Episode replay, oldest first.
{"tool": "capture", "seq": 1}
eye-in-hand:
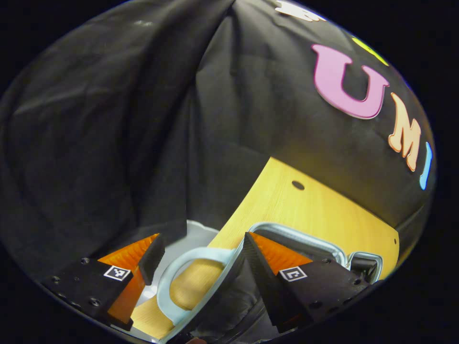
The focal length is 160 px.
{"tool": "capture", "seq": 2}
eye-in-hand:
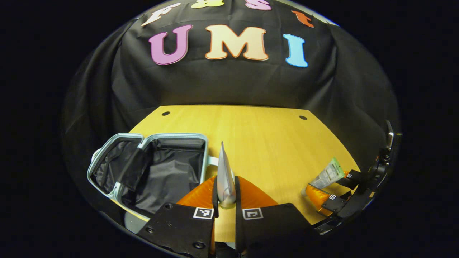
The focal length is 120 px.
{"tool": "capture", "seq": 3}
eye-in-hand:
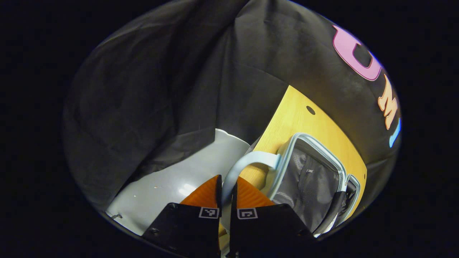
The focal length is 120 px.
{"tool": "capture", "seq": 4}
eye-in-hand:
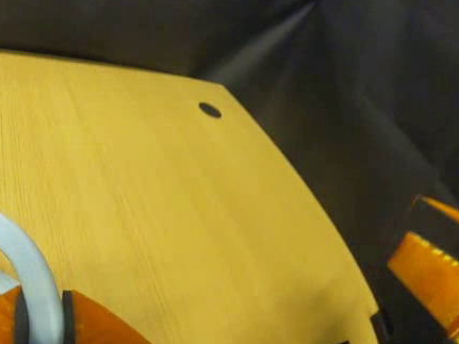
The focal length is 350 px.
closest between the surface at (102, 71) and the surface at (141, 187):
The surface at (141, 187).
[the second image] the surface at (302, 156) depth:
34 centimetres.
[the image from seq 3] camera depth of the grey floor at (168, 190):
71 centimetres.
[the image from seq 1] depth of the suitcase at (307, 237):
21 centimetres.
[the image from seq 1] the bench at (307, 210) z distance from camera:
38 centimetres.
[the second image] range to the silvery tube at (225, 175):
10 centimetres.
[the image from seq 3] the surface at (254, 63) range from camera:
48 centimetres.
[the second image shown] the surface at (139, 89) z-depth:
59 centimetres.
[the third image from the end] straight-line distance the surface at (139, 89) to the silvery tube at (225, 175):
90 centimetres.
